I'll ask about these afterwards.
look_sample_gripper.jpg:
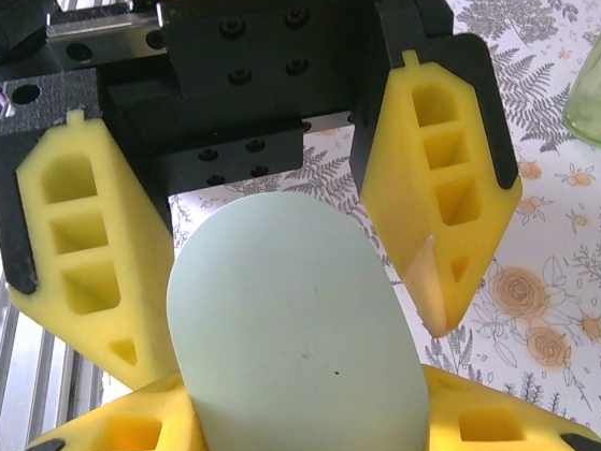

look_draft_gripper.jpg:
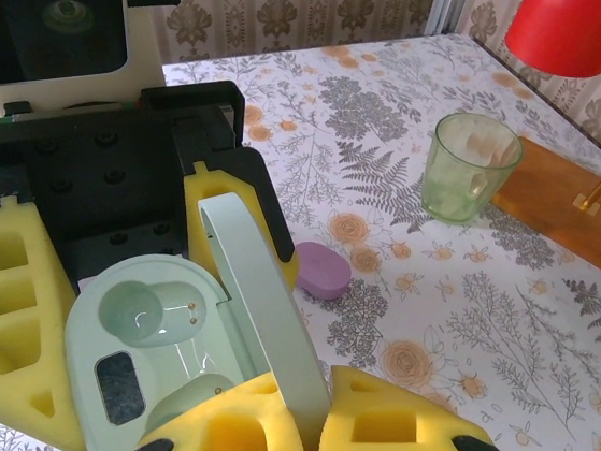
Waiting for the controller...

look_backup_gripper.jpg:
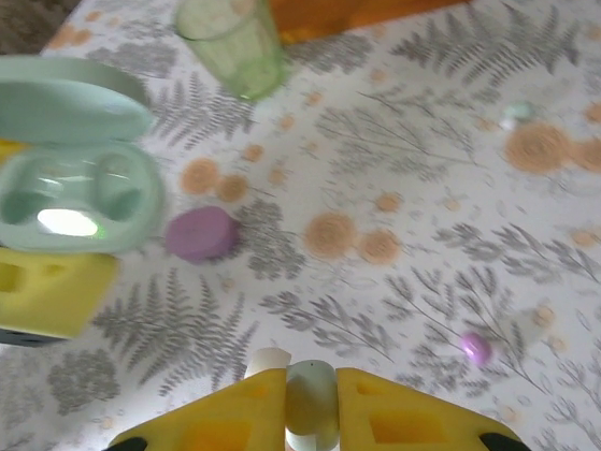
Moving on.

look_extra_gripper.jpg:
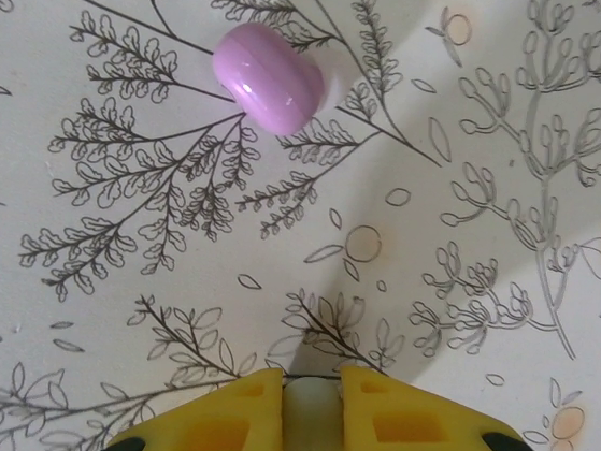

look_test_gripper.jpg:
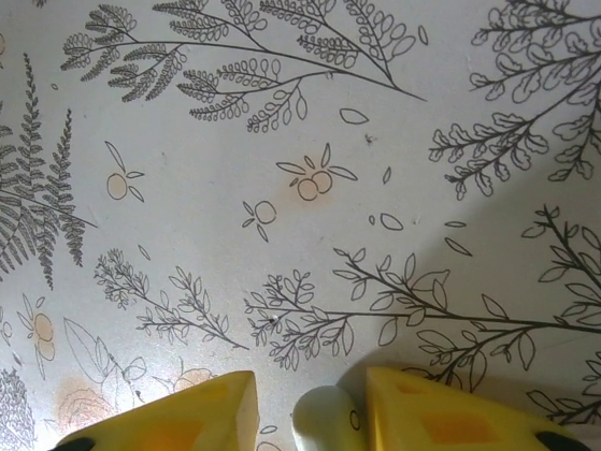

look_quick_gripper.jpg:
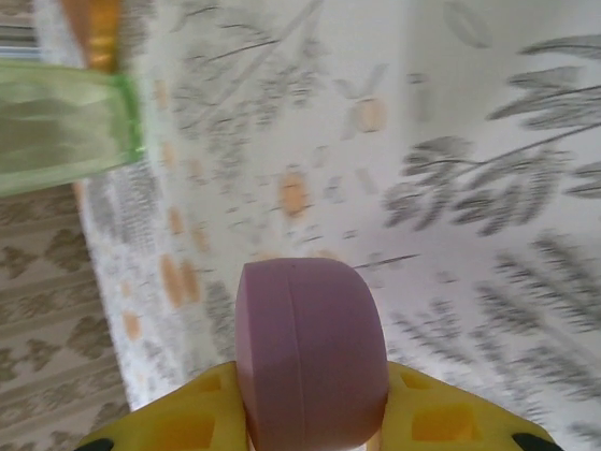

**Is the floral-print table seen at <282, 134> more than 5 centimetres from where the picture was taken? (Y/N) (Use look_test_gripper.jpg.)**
Y

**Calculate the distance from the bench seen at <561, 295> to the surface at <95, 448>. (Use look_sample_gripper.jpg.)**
Somewhere around 33 centimetres.

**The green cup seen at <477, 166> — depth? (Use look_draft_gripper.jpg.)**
The green cup seen at <477, 166> sits about 37 centimetres away.

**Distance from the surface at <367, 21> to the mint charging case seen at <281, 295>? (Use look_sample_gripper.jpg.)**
Straight line: 8 centimetres.

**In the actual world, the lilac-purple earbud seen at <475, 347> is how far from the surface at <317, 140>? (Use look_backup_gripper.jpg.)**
It comes to 22 centimetres.

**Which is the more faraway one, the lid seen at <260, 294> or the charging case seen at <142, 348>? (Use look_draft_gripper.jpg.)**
Looks like the charging case.

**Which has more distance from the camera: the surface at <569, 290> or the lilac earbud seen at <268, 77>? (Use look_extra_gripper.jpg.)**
Farther: the surface at <569, 290>

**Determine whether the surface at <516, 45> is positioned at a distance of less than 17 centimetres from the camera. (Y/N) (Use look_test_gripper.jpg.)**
Y

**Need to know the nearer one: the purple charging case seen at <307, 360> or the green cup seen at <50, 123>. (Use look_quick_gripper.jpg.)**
The nearer one is the purple charging case.

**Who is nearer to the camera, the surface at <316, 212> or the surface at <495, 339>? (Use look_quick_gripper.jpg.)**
The surface at <495, 339> is closer to the camera.

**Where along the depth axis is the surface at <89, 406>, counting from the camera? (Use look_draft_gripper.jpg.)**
It's about 9 centimetres away.

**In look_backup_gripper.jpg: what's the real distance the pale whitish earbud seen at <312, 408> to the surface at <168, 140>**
Estimated: 39 centimetres.

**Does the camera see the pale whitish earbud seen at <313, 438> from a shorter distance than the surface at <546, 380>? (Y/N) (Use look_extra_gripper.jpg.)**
Y

